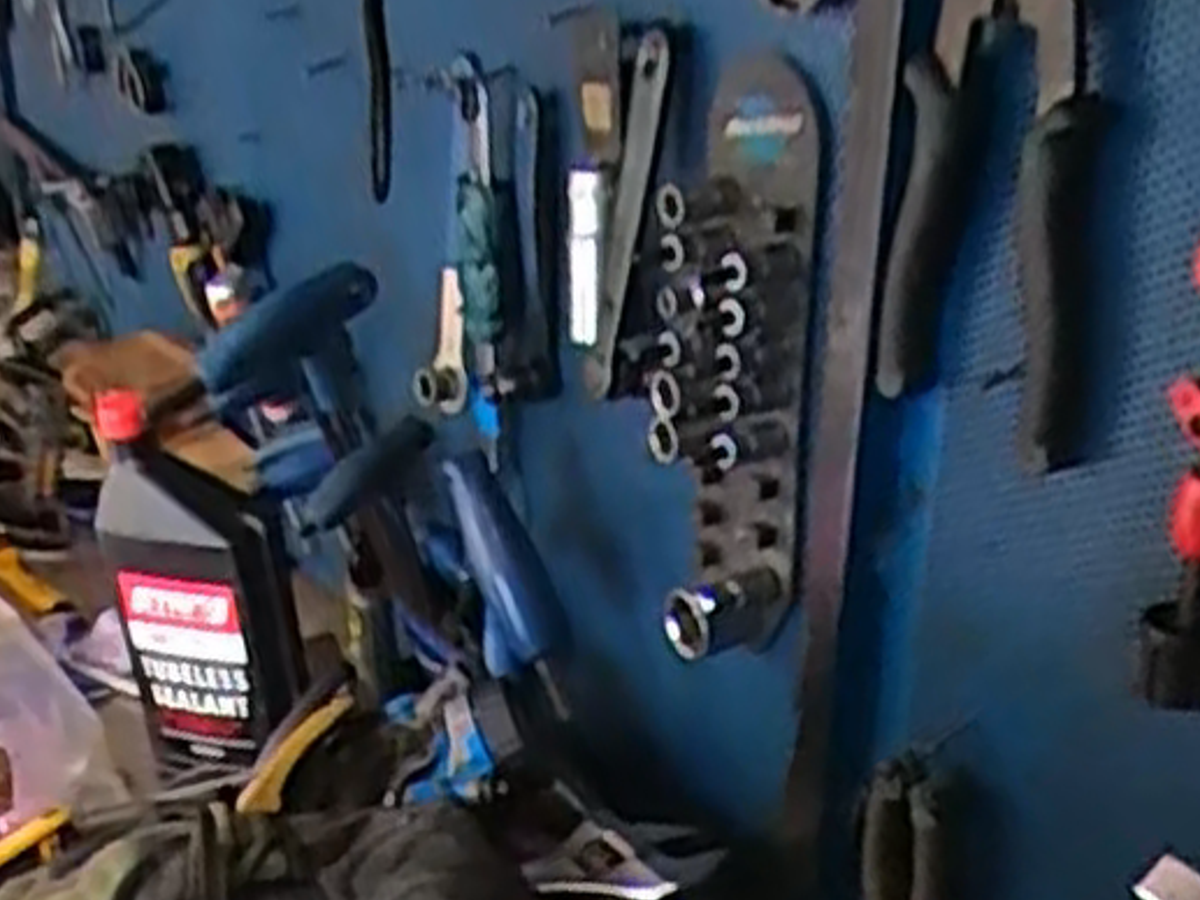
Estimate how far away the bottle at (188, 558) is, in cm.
99.4
